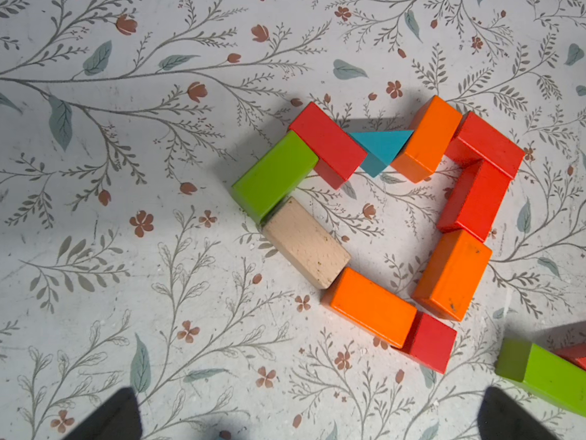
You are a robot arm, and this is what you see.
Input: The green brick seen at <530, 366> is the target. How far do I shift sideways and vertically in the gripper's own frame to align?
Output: Right by 16.5cm, down by 12.7cm
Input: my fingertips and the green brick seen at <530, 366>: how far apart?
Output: 23.9cm
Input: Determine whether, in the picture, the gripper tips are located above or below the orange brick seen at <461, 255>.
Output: Below
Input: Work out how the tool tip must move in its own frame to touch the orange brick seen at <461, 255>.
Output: Right by 11.6cm, down by 6.2cm, forward by 15.7cm
